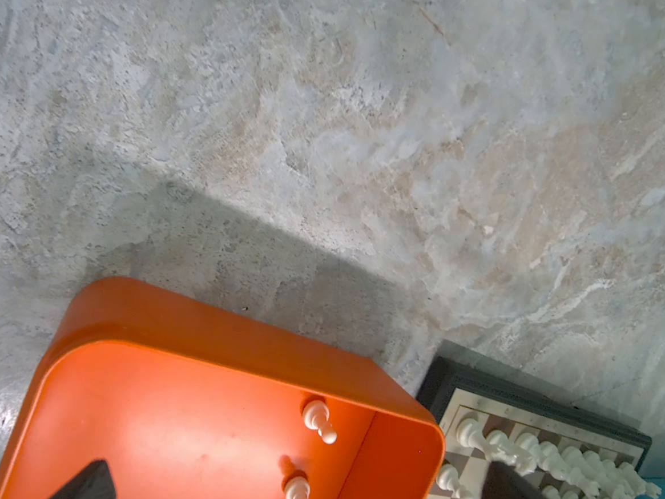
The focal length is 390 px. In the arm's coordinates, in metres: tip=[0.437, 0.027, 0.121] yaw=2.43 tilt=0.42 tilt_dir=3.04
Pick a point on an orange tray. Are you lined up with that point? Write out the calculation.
Orange tray: at (173, 387)
Spot straight below the gripper: (226, 332)
Gap right in the image ~ -0.024 m
Gap up in the image ~ -0.032 m
Image right, in the arm's axes = (cos(yaw), sin(yaw)) = (cos(2.43), sin(2.43)) = (-0.757, 0.653)
Image up, in the arm's axes = (-sin(yaw), cos(yaw)) = (-0.653, -0.757)
Move = gap right * image right + gap up * image up = -0.024 * (-0.757, 0.653) + (-0.032) * (-0.653, -0.757) = (0.039, 0.009) m
Target = tip + move = (0.437, 0.027) + (0.039, 0.009) = (0.476, 0.036) m
Length of the move = sqrt(0.039**2 + 0.009**2) = 0.040 m
Lined up (within 0.02 m)? 0.040 >= 0.02, so no
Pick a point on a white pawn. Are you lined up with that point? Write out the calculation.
White pawn: at (299, 485)
Spot straight below the gripper: (226, 332)
Gap right in the image ~ 0.041 m
Gap up in the image ~ -0.104 m
Image right, in the arm's axes = (cos(yaw), sin(yaw)) = (cos(2.43), sin(2.43)) = (-0.757, 0.653)
Image up, in the arm's axes = (-sin(yaw), cos(yaw)) = (-0.653, -0.757)
Move = gap right * image right + gap up * image up = 0.041 * (-0.757, 0.653) + (-0.104) * (-0.653, -0.757) = (0.037, 0.106) m
Target = tip + move = (0.437, 0.027) + (0.037, 0.106) = (0.474, 0.133) m
Length of the move = sqrt(0.037**2 + 0.106**2) = 0.112 m
Lined up (within 0.02 m)? 0.112 >= 0.02, so no
